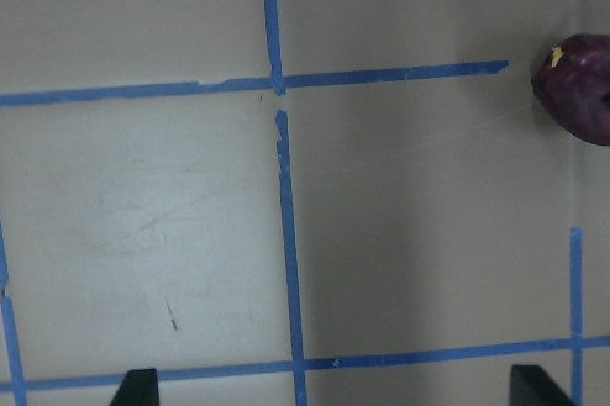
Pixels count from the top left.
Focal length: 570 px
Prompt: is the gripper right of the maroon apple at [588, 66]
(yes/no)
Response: no

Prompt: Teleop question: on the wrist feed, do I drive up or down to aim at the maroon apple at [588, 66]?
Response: up

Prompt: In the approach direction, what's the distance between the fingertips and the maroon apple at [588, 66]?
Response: 26.4 cm

